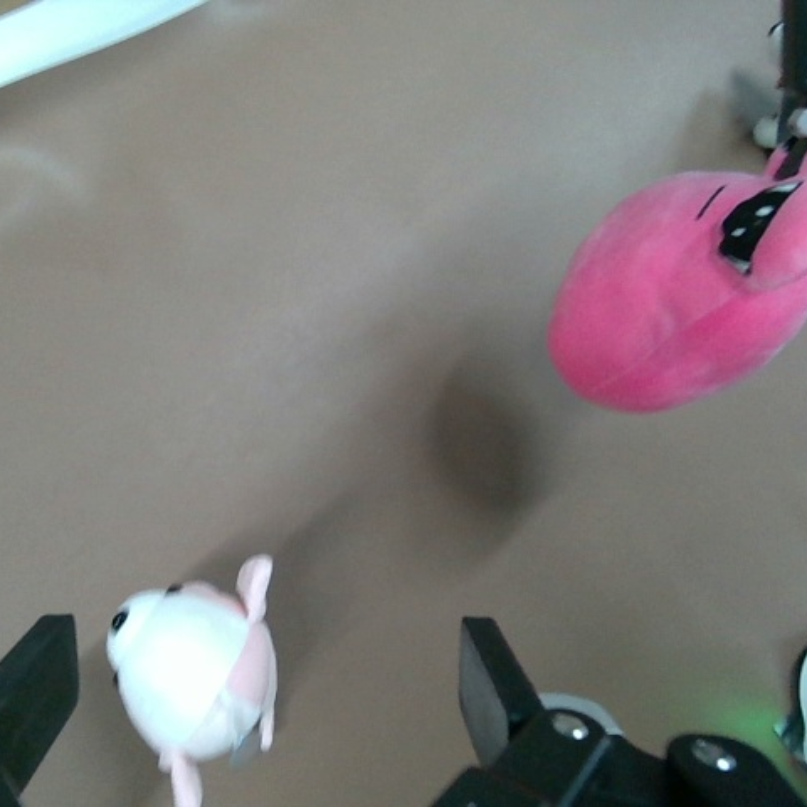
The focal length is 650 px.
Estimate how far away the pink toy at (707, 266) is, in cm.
40.1
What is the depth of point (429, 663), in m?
0.602
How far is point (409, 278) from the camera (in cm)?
68.6
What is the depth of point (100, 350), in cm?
58.6
